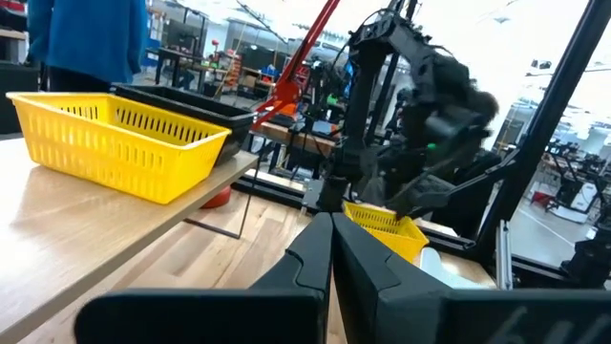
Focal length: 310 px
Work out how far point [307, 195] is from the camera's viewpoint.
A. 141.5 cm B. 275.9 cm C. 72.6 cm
C
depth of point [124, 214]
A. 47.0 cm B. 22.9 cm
B
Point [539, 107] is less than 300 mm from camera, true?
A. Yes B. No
B
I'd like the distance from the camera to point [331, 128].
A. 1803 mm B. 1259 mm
A
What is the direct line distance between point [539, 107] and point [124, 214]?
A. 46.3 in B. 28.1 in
B
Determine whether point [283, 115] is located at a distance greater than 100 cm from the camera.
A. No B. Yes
B
